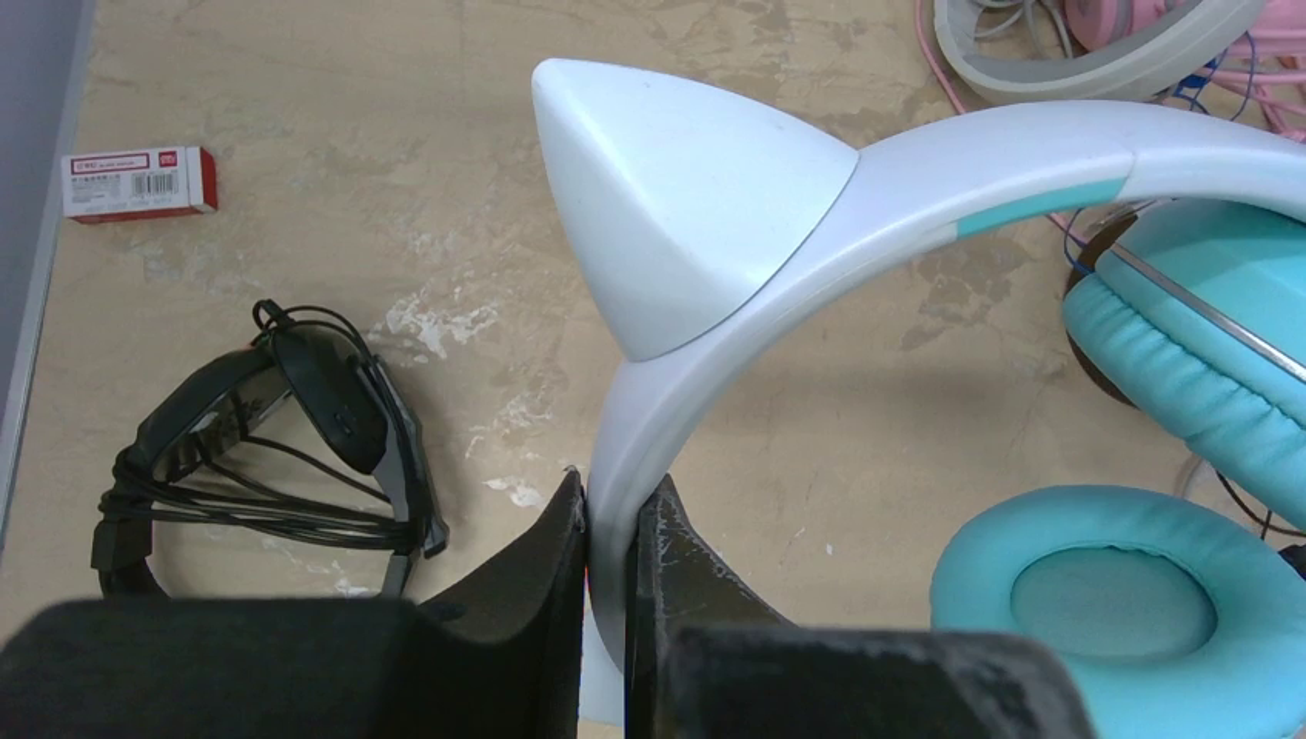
(1) Does the small red-and-white box surpass 20 millimeters in width?
Solution: yes
(2) The black headphones and the small red-and-white box: which one is nearer to the camera?
Solution: the black headphones
